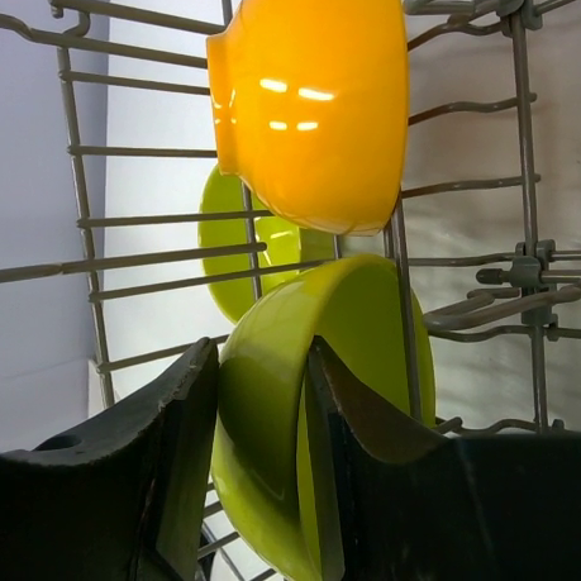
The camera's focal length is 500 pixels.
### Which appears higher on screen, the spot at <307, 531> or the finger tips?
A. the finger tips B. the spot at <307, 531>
A. the finger tips

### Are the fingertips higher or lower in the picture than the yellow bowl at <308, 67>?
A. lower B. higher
A. lower

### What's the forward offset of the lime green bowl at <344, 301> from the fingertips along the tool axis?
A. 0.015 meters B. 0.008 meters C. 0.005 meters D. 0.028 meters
D. 0.028 meters

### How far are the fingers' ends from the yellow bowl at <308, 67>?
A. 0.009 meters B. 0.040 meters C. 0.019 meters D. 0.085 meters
D. 0.085 meters

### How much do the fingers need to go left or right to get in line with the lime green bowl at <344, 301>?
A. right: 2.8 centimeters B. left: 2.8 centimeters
A. right: 2.8 centimeters

